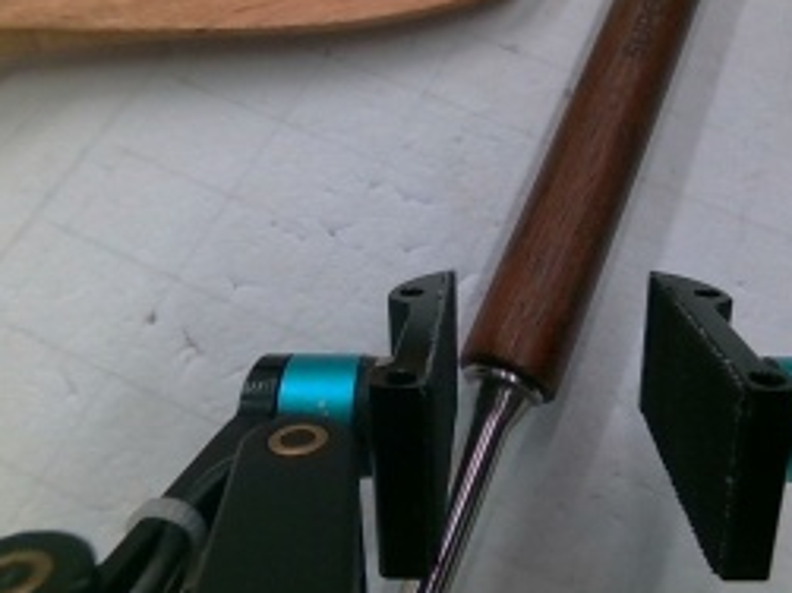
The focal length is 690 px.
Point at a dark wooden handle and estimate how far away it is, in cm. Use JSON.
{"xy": [528, 320], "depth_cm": 9.6}
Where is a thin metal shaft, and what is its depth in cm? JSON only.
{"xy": [506, 395], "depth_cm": 9.7}
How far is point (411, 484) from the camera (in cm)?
7.4
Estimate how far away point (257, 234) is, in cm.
12.9
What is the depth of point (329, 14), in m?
0.14
